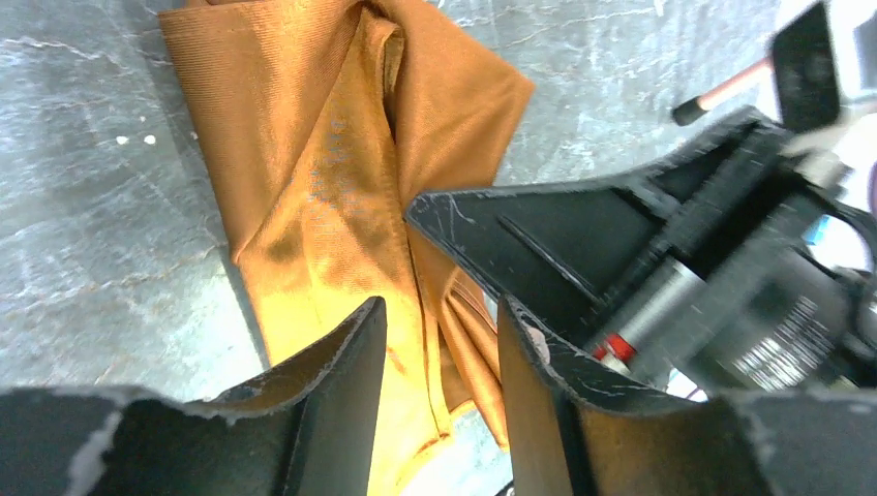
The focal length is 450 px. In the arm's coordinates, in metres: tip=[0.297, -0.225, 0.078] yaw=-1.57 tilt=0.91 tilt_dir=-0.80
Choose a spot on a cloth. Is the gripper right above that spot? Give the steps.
Cloth: at (355, 103)
Where the gripper would land: (338, 260)
Gap right in the picture ≈ 0.007 m
Gap up in the picture ≈ 0.065 m
Picture right, in the arm's axes = (cos(yaw), sin(yaw)) = (cos(-1.57), sin(-1.57)) = (0.001, -1.000)
Picture up, in the arm's axes = (-sin(yaw), cos(yaw)) = (1.000, 0.001)
Move = gap right × picture right + gap up × picture up = 0.007 × (0.001, -1.000) + 0.065 × (1.000, 0.001) = (0.065, -0.007) m
New position = tip + move = (0.297, -0.225) + (0.065, -0.007) = (0.362, -0.232) m
Length of the move = √(0.065² + (-0.007)²) = 0.065 m
Lined up (within 0.02 m)? 0.065 ≥ 0.02, so no
